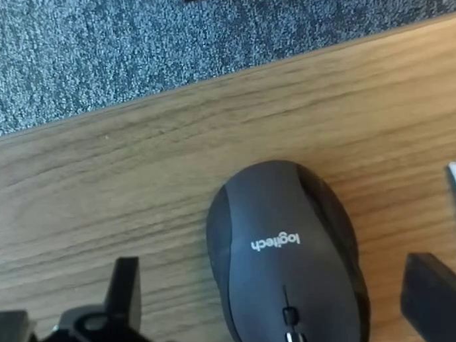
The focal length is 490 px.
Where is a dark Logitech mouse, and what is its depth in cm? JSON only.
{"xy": [282, 241], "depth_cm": 20.3}
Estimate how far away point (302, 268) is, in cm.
20.1
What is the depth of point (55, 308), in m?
0.271
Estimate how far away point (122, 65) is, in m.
0.965
